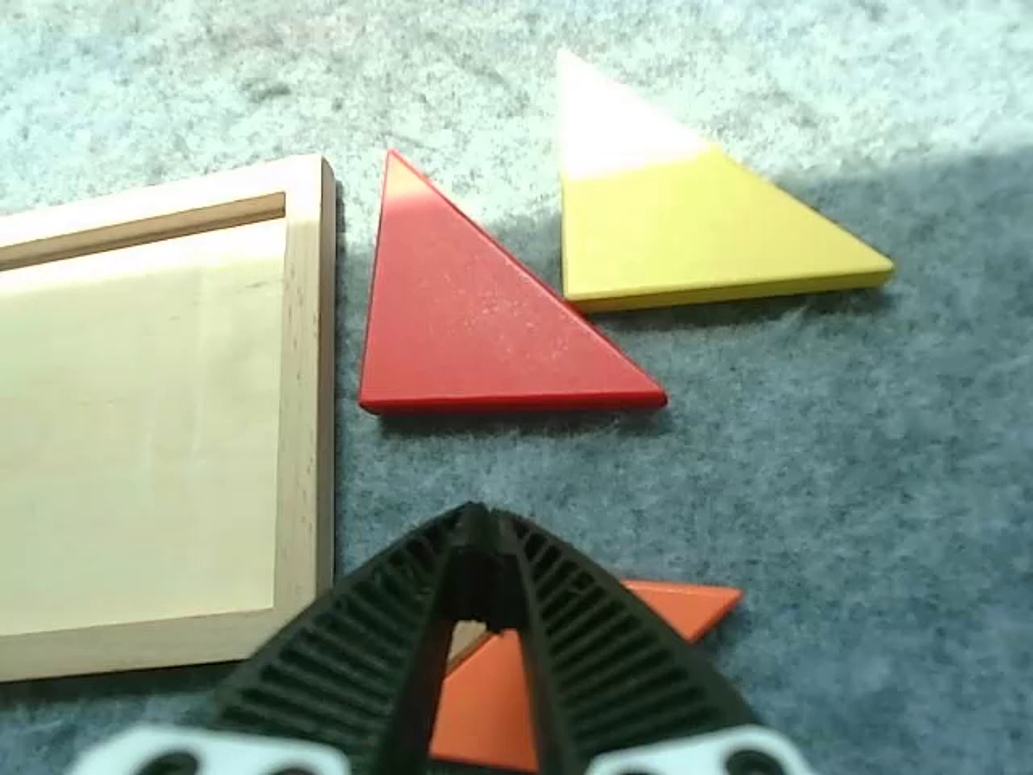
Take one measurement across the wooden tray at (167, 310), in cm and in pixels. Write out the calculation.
True size ~ 12.0 cm
Edge pixels: (167, 184), (167, 664)
Size in pixels = 664 - 184 = 480 px
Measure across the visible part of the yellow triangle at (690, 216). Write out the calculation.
True size ~ 4.0 cm
Edge pixels: (632, 307), (728, 158)
Size in pixels = sqrt((728 - 632)**2 + (307 - 158)**2) = 177 px
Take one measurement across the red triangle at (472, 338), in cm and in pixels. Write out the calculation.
True size ~ 4.0 cm
Edge pixels: (409, 411), (530, 274)
Size in pixels = sqrt((530 - 409)**2 + (411 - 274)**2) = 183 px
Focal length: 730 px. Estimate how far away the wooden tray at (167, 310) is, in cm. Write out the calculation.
Depth = focal length * true size / size in pixels = 730 * 12.0 / 480 = 18.2 cm
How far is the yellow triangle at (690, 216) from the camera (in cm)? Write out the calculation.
Depth = focal length * true size / size in pixels = 730 * 4.0 / 177 = 16.5 cm
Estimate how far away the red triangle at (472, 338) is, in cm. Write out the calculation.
Depth = focal length * true size / size in pixels = 730 * 4.0 / 183 = 16.0 cm
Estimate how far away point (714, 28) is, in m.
0.184
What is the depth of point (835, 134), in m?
0.168
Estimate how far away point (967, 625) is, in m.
0.133
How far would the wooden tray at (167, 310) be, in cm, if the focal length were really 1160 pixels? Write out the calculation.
Depth = focal length * true size / size in pixels = 1160 * 12.0 / 480 = 29.0 cm
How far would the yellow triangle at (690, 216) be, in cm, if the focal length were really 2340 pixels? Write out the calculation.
Depth = focal length * true size / size in pixels = 2340 * 4.0 / 177 = 52.9 cm
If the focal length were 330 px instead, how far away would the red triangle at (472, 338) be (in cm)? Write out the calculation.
Depth = focal length * true size / size in pixels = 330 * 4.0 / 183 = 7.2 cm
